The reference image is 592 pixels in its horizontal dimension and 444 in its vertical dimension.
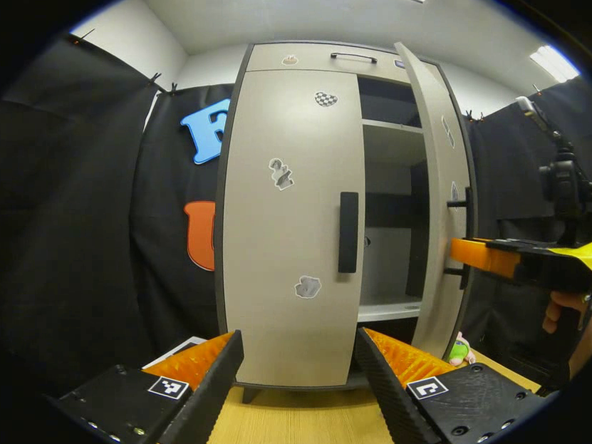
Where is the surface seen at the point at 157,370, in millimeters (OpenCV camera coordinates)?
(-69, 80, 72)

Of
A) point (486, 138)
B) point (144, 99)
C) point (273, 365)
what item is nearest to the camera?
point (273, 365)

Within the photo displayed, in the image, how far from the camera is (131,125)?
26.56 inches

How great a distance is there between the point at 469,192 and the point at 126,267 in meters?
1.044

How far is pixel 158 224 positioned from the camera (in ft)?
2.568

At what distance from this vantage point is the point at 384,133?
0.424m

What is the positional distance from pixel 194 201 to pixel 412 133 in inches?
29.88

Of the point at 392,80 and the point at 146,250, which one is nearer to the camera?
the point at 392,80

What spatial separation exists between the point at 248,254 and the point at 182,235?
54.6 centimetres

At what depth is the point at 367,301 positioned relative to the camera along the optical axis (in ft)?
1.878

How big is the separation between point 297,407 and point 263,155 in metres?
0.653

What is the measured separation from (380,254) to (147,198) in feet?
2.944

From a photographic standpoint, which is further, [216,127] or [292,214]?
[216,127]

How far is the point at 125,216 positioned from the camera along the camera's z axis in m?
0.704

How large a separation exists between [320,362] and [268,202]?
1.195 ft

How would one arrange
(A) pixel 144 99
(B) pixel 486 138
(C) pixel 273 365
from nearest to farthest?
(C) pixel 273 365 < (A) pixel 144 99 < (B) pixel 486 138

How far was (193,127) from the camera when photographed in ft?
2.697

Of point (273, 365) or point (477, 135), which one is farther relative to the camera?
point (477, 135)

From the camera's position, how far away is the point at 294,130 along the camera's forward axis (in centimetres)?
38.3

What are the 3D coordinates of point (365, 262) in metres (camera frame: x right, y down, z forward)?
(0.207, 0.136, 0.643)

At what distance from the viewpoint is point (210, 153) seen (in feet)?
2.687

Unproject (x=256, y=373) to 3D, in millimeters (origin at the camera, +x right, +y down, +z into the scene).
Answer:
(-88, 353, 370)

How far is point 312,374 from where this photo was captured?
1.209 ft
